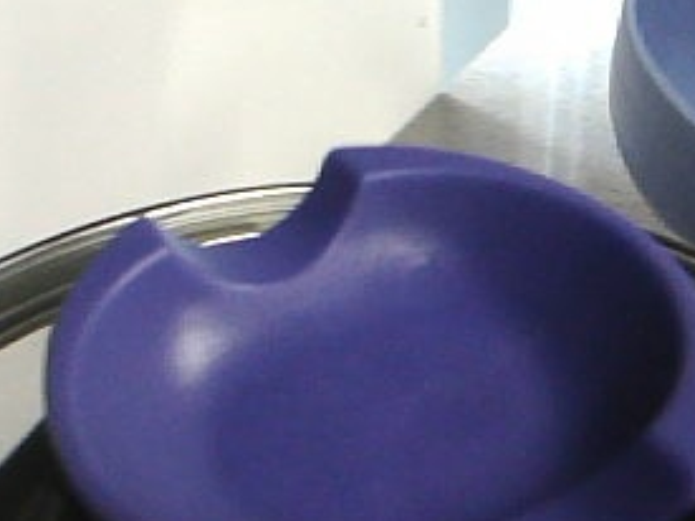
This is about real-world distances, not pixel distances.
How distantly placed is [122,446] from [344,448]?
0.021 metres

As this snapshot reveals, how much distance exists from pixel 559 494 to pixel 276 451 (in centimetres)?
2.6

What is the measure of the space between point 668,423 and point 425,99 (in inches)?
30.61

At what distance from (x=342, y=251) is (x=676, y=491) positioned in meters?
0.044

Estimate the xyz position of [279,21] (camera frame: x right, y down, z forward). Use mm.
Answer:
(-36, -126, 648)

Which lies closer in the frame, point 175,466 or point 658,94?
point 175,466

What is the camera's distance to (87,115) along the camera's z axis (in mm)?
519

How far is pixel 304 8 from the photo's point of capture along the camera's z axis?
671 millimetres

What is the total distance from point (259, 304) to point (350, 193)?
0.054 feet

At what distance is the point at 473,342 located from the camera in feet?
0.412

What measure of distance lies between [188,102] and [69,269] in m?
0.404

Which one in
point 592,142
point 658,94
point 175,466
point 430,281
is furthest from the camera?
point 592,142

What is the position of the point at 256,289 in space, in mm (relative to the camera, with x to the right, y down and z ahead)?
(-9, 3, 127)

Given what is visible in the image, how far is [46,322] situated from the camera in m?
0.185

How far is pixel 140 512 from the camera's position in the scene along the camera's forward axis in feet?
0.334

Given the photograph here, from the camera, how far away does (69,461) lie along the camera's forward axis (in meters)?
0.104

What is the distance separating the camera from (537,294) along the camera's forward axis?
0.417ft

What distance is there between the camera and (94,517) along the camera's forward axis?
4.06 inches

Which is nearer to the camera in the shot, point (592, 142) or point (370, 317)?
point (370, 317)

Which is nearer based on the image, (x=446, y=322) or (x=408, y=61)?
(x=446, y=322)

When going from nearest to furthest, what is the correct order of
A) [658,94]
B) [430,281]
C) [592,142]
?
[430,281] → [658,94] → [592,142]

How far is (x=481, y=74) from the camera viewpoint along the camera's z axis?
915 millimetres

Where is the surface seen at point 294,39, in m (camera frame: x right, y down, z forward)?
(-0.029, -0.120, 0.668)
